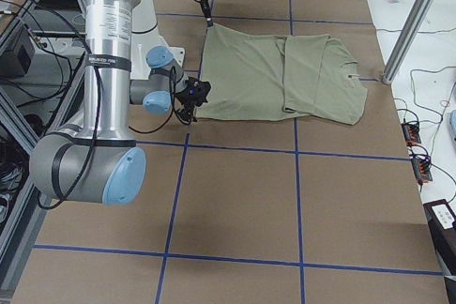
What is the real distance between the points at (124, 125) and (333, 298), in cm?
71.9
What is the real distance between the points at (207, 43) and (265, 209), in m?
0.808
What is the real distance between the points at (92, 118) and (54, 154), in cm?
10.2
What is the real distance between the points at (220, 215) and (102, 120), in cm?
54.9
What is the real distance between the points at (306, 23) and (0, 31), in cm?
148.1
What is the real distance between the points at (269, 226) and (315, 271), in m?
0.185
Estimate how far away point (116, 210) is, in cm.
110.3
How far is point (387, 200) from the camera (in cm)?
112.4
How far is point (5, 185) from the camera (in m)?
1.962
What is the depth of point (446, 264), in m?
1.104
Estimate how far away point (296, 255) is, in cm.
101.9
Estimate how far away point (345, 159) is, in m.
1.219
